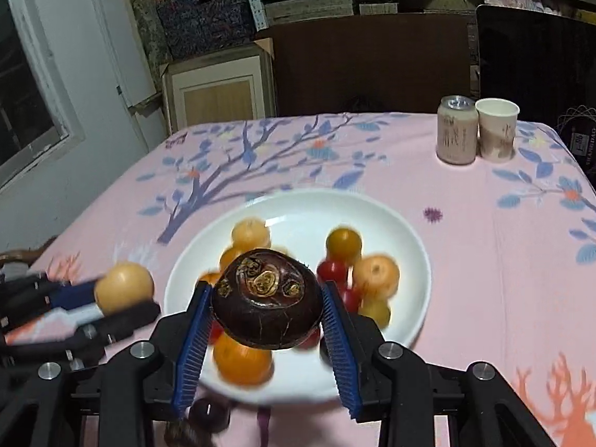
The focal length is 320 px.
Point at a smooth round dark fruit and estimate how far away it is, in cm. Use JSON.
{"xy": [267, 304], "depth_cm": 10.3}
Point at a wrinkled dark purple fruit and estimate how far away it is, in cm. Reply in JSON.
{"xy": [194, 445], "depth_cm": 18.8}
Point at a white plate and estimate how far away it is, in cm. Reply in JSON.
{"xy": [299, 218], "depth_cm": 38.8}
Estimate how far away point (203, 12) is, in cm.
140.8
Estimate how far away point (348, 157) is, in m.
0.505
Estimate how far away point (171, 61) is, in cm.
168.0
